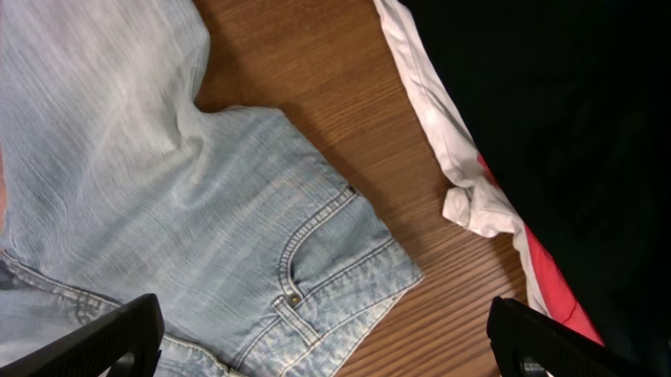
Prompt: How far apart are the fingertips and the stitched denim? Use centimeters. Just the number.
Response: 24

